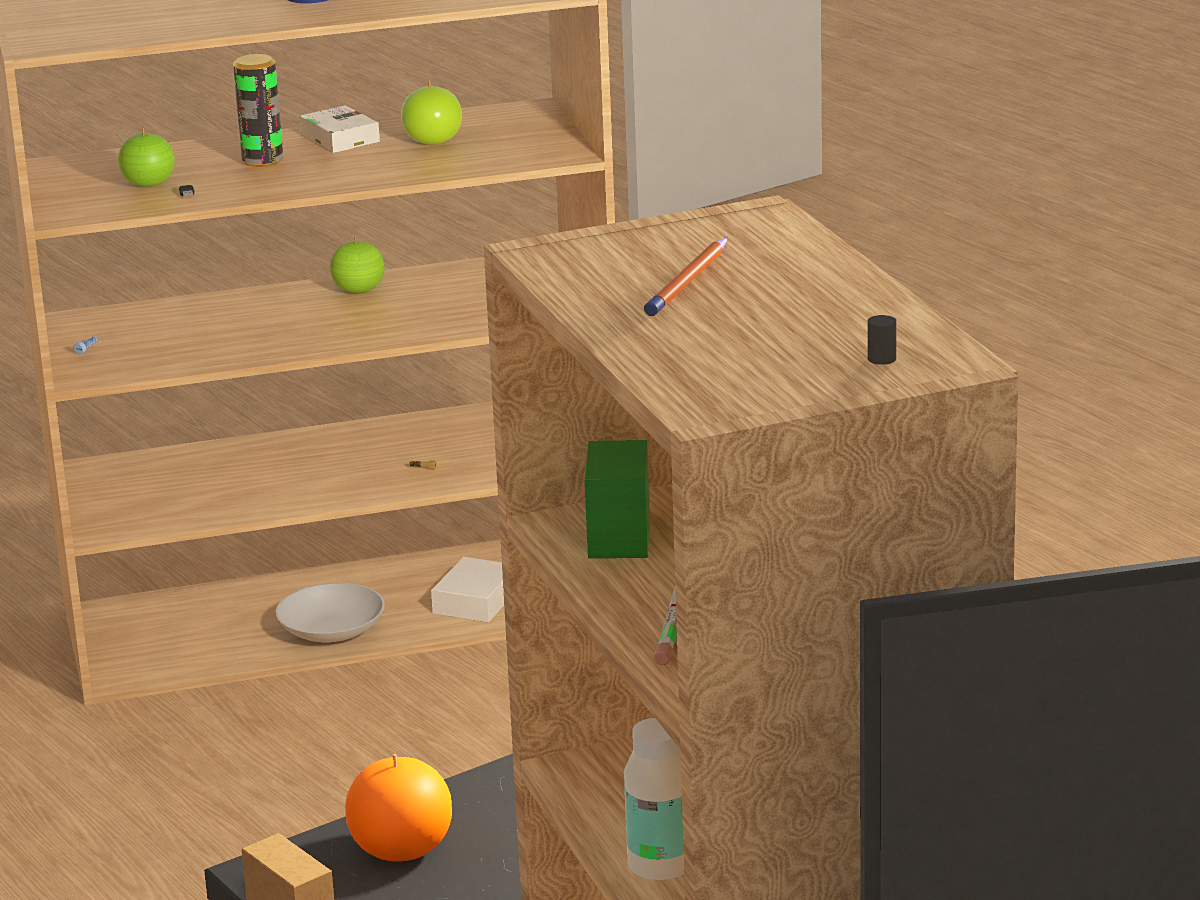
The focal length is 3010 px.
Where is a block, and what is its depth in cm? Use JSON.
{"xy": [617, 499], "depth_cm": 188.6}
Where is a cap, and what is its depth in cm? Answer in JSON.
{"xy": [882, 339], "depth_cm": 169.6}
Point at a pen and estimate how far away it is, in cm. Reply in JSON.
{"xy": [684, 277], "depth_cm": 181.6}
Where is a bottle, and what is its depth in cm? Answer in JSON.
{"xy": [654, 804], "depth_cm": 187.7}
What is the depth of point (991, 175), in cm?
558.1
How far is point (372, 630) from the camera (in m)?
4.020
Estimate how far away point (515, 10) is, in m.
3.658
